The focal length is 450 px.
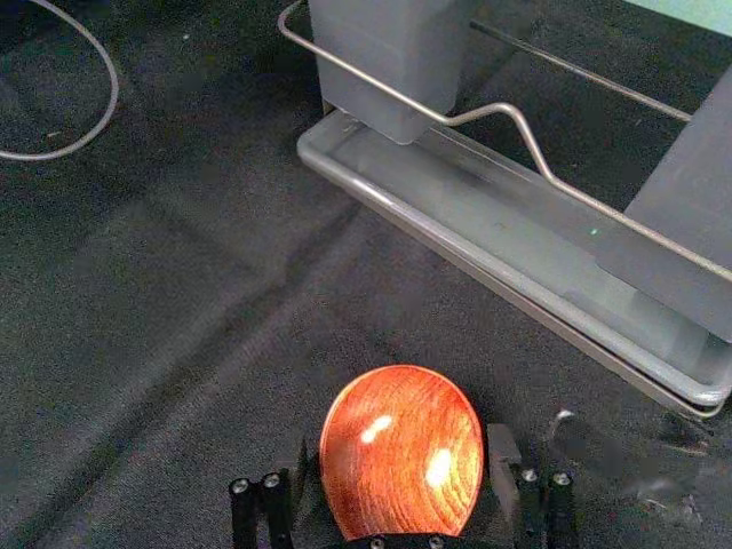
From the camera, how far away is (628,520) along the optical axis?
0.176 meters

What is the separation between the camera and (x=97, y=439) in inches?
7.83

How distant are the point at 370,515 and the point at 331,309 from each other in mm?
96

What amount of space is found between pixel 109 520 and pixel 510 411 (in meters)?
0.175

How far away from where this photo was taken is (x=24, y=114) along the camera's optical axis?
30.3cm

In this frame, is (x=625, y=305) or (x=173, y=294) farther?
(x=173, y=294)

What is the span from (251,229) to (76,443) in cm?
13.1

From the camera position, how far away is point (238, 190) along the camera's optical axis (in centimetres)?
26.7

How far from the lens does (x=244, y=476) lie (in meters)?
0.189

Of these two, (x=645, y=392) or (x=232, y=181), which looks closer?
(x=645, y=392)

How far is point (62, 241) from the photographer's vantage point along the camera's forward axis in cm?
25.2

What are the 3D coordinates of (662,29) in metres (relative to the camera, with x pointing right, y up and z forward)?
(0.223, 0.185, 0.334)

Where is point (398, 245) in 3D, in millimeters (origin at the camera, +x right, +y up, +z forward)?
(18, 16, 244)

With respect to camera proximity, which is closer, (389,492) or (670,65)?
(389,492)

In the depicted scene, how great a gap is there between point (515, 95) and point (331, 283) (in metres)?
0.192

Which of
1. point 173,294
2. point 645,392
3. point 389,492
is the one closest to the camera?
point 389,492

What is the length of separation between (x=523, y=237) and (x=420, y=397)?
105 millimetres

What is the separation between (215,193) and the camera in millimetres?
266

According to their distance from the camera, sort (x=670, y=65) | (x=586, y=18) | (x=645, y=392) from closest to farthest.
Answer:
(x=645, y=392) < (x=670, y=65) < (x=586, y=18)

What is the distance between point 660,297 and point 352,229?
14.8cm

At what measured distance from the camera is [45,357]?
21.9cm

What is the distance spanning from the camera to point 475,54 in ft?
1.094

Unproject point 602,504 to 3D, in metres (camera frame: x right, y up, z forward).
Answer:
(0.095, -0.092, 0.179)
